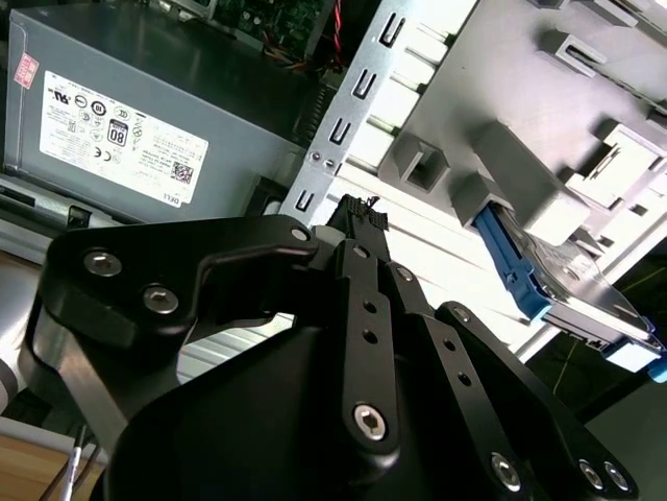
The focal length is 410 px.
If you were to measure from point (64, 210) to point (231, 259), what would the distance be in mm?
169

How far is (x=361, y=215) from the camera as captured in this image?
15.5 centimetres

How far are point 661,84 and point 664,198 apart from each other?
11.4 centimetres

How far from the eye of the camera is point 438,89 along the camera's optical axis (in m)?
0.324

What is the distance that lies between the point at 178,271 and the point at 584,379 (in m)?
1.930

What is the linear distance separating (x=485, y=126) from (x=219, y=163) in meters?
0.233

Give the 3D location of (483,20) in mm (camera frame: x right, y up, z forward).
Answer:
(109, 165, 296)

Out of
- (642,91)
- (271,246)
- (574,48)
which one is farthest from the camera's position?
(642,91)

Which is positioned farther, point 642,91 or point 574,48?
point 642,91

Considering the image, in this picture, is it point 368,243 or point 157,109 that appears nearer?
point 368,243

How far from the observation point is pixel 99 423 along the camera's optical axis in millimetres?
66

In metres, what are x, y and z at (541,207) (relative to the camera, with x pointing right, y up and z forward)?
(0.115, 0.023, 0.225)

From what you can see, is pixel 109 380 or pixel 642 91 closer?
pixel 109 380

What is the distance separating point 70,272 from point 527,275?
0.253m

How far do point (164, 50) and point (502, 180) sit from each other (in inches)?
8.87

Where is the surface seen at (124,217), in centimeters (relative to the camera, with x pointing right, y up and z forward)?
(-11.2, 1.7, 22.1)

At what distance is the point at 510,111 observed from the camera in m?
0.330

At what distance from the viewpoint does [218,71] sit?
230 mm

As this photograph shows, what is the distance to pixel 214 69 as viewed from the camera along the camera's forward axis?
0.228 meters

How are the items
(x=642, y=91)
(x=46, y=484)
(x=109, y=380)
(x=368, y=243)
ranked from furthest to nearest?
(x=46, y=484)
(x=642, y=91)
(x=368, y=243)
(x=109, y=380)

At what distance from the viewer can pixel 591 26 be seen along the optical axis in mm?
292

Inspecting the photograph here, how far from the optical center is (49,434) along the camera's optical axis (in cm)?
62.3

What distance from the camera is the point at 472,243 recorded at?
1.337 ft
